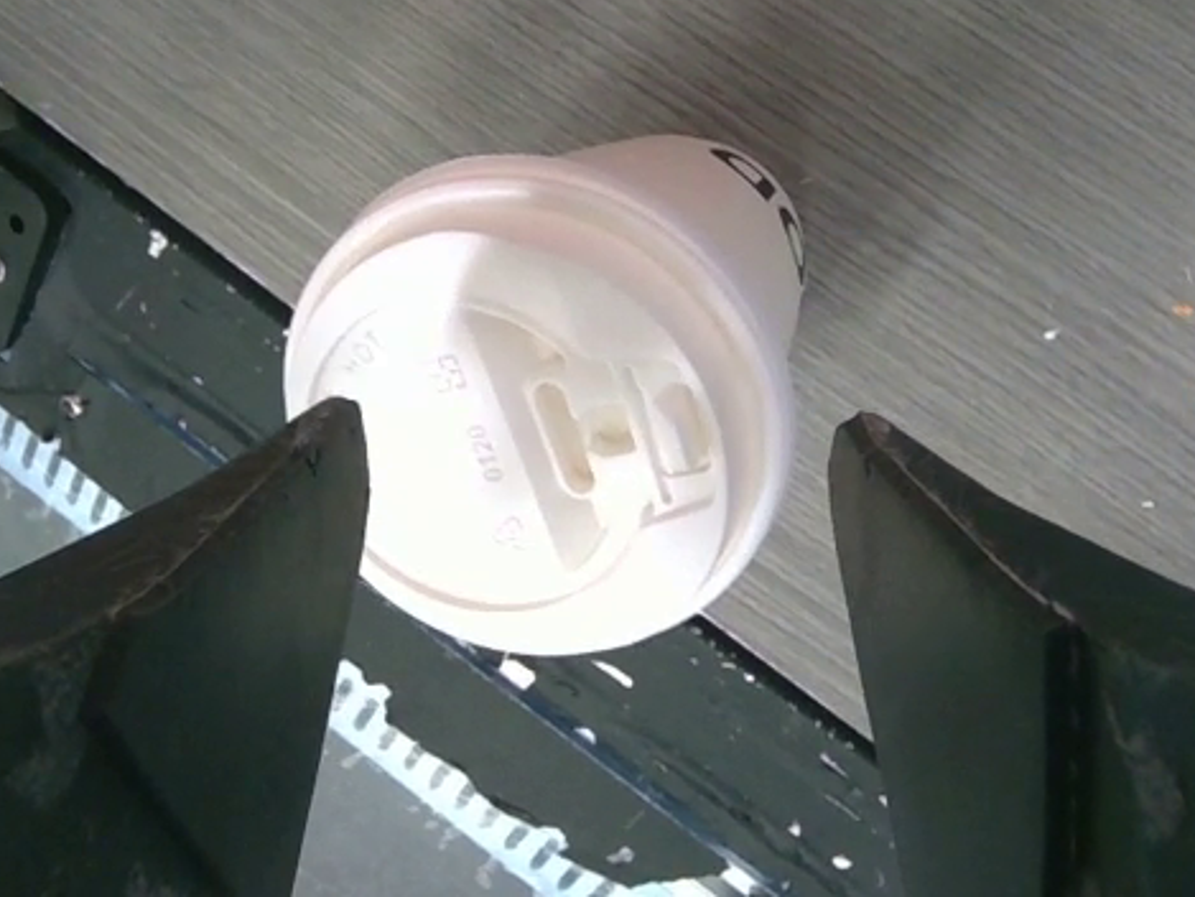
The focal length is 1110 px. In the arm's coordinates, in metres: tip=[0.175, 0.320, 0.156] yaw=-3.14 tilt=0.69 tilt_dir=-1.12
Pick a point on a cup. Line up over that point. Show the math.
Cup: pixel (546, 312)
Going straight down, the gripper lands at: (646, 382)
Gap right in the picture ~ -0.017 m
Gap up in the picture ~ 0.010 m
Picture right, in the arm's axes = (cos(yaw), sin(yaw)) = (cos(-3.14), sin(-3.14)) = (-1.000, -0.002)
Picture up, in the arm's axes = (-sin(yaw), cos(yaw)) = (0.002, -1.000)
Move = gap right * picture right + gap up * picture up = -0.017 * (-1.000, -0.002) + 0.010 * (0.002, -1.000) = (0.017, -0.010) m
Goal = tip + move = (0.175, 0.320) + (0.017, -0.010) = (0.192, 0.310) m
Length of the move = sqrt(0.017**2 + (-0.010)**2) = 0.01972 m
Lined up before the move (within 0.02 m)? 0.01972 < 0.02, so yes
